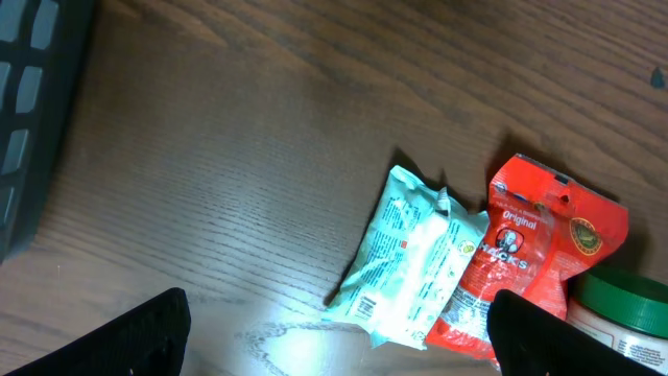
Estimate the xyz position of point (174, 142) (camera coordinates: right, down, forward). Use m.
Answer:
(-0.117, -0.033, 0.245)

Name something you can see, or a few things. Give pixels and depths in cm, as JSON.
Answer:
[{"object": "red snack packet", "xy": [532, 251], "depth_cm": 23.3}, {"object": "green-lidded jar", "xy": [626, 303], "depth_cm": 22.5}, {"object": "pale green packet", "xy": [411, 260], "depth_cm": 24.1}]

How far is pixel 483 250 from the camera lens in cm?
24.0

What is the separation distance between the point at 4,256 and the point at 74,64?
0.131 meters

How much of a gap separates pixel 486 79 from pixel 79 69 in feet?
0.945

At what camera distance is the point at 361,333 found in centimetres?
28.0

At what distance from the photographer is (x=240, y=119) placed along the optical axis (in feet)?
0.799

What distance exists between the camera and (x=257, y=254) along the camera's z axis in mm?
263

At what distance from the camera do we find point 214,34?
232 mm

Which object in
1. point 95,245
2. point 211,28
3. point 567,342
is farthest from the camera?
point 95,245

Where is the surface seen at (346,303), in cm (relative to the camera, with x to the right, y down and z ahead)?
(0.7, 8.7, 25.6)

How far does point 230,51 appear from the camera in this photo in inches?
9.24

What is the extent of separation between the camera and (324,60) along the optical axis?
0.783ft

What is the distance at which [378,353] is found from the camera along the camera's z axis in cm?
28.5

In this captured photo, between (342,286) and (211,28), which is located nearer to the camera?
(211,28)

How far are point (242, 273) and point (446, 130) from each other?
0.625ft

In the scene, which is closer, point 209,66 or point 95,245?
point 209,66

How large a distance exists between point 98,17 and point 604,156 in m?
0.382
